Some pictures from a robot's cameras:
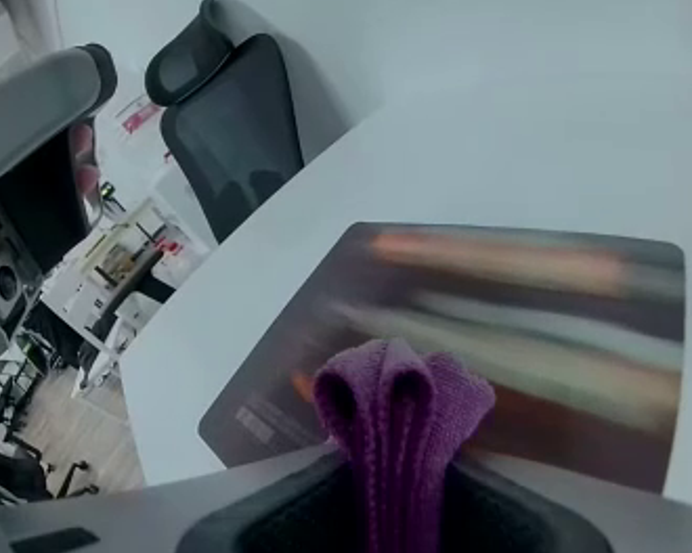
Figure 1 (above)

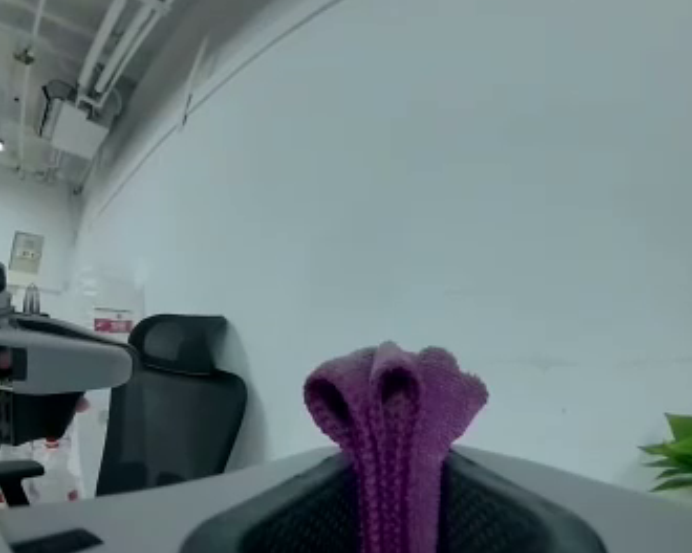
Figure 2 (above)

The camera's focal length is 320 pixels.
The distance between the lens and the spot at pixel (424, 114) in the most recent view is 57.1 cm.
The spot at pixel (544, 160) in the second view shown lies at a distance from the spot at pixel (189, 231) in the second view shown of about 114.4 cm.
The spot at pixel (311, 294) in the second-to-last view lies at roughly 23.9 cm from the camera.
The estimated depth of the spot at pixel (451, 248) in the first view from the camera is 19.5 cm.
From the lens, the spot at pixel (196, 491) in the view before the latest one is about 7.2 cm away.
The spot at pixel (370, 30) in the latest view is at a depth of 73.6 cm.
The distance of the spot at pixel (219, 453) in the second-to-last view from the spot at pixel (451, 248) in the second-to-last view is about 19.5 cm.
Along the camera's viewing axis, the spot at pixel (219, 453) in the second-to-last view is 17.8 cm out.
